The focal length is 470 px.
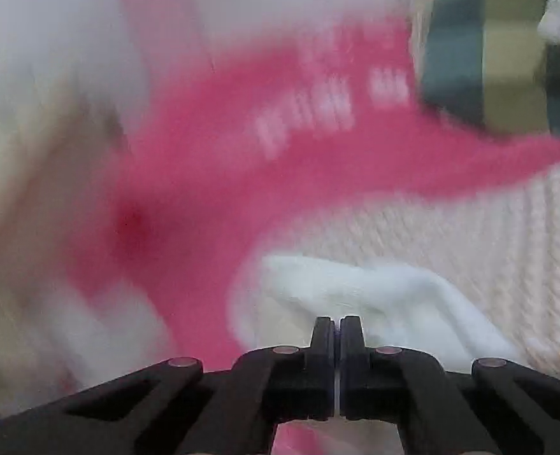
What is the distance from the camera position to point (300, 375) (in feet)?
0.307

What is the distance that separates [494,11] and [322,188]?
0.200m

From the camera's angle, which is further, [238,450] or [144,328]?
[144,328]

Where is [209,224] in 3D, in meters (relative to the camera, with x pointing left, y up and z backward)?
(0.054, 0.002, -0.360)

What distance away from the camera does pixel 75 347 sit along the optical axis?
0.332m

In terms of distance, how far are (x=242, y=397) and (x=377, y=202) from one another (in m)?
0.246

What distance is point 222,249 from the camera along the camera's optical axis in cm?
33.9

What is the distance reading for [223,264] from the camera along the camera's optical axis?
328 mm

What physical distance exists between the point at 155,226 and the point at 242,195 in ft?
0.261

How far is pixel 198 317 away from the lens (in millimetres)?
306

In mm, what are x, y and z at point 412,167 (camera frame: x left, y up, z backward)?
(-92, 42, -323)

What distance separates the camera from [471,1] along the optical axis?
0.333 metres

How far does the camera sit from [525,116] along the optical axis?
0.305m

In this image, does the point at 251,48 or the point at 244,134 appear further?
the point at 251,48

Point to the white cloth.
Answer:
(376, 294)

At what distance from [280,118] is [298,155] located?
6.0 centimetres

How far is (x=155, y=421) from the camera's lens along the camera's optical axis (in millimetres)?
70

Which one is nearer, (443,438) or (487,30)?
(443,438)
